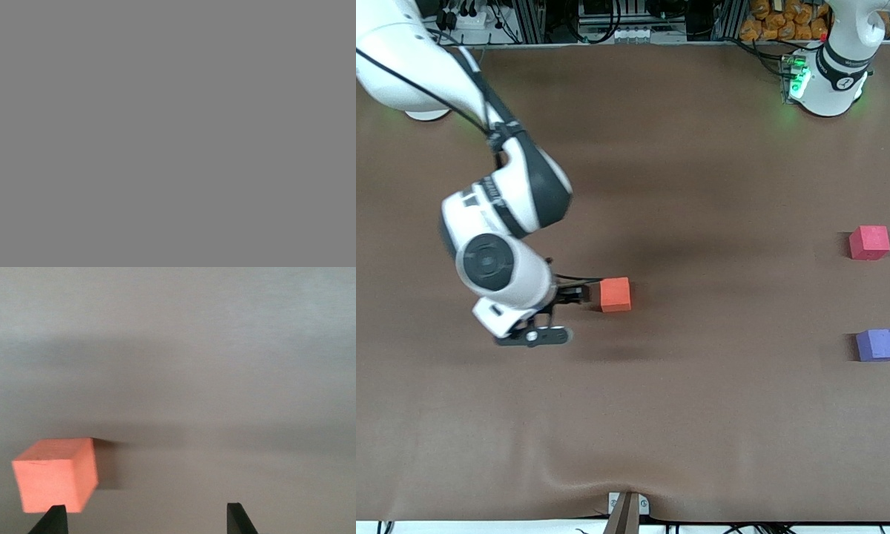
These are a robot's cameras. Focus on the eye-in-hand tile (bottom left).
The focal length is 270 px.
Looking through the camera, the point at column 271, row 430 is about 0.297 m away.
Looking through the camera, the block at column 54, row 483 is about 0.247 m away.
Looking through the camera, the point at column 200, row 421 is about 0.297 m away.
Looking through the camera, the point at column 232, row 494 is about 0.318 m away.
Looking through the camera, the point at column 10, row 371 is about 0.281 m away.
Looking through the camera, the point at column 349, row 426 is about 0.294 m away.
